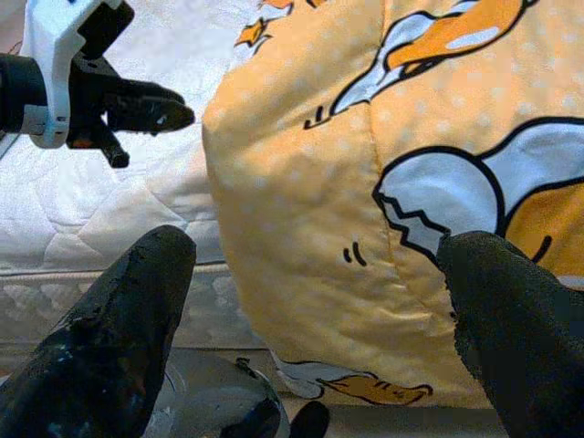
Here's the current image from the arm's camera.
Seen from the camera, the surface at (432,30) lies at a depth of 13.9 in.
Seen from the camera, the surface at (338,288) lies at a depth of 14.0 in.
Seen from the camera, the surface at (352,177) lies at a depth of 12.5 in.
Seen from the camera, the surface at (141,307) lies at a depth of 2.8 in.
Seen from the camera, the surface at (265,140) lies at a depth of 13.4 in.
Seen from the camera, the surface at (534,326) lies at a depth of 2.6 in.
